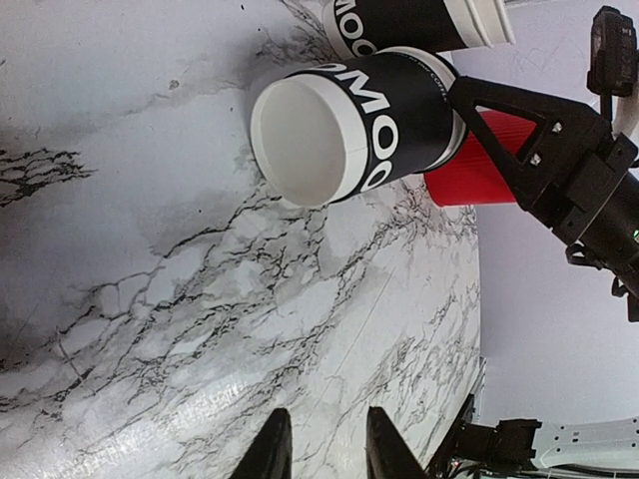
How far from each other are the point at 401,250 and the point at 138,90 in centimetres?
24.5

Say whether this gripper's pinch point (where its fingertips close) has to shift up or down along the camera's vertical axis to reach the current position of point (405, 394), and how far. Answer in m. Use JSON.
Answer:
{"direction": "down", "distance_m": 0.095}

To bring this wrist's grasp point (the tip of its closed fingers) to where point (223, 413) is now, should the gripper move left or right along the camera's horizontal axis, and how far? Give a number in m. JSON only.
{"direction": "left", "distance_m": 0.052}

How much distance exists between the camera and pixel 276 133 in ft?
0.493

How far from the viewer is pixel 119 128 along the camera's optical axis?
0.112 metres

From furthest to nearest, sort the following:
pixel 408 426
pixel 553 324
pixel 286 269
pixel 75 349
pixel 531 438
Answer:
pixel 553 324 > pixel 531 438 > pixel 408 426 > pixel 286 269 > pixel 75 349

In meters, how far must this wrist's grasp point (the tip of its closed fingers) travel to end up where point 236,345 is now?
0.079

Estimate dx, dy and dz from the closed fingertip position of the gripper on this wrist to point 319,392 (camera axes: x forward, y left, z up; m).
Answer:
(0.112, 0.005, -0.042)

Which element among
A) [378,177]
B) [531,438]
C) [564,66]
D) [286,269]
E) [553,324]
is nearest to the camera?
[378,177]

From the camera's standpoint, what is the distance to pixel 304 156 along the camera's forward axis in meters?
0.145

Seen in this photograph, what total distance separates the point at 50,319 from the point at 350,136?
134mm

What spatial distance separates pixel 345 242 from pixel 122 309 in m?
0.153

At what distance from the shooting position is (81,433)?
93 millimetres

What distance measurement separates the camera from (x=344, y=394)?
228 millimetres

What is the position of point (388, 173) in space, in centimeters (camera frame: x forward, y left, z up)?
(15.6, -3.0, 3.5)

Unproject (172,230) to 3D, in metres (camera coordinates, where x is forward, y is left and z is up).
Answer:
(0.133, 0.065, 0.007)

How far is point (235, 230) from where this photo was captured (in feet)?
0.522

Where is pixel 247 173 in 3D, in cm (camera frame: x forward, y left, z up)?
(16.5, 4.0, 3.7)

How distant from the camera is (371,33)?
199 mm

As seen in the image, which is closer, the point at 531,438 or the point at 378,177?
the point at 378,177

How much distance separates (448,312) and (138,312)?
376 mm

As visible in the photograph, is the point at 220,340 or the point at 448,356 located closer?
the point at 220,340

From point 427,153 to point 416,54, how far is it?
0.200 feet

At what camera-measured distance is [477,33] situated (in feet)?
0.553

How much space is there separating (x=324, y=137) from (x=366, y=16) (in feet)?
0.425

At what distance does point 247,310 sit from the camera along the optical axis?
163mm
